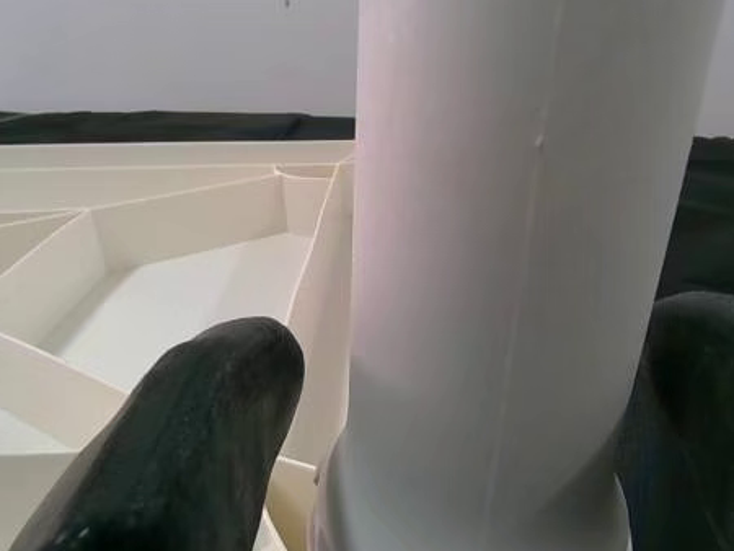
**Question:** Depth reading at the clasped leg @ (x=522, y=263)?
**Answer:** about 65 millimeters

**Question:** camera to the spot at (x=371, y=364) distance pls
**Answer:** about 79 millimeters

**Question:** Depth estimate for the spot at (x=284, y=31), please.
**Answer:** about 604 millimeters

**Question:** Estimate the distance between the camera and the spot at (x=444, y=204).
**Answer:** about 65 millimeters

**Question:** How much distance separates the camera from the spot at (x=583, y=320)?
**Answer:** about 68 millimeters

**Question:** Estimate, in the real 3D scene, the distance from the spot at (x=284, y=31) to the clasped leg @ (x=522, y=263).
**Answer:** about 590 millimeters

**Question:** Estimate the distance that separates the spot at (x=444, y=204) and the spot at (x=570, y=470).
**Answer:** about 36 millimeters

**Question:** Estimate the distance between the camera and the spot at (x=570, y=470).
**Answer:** about 76 millimeters

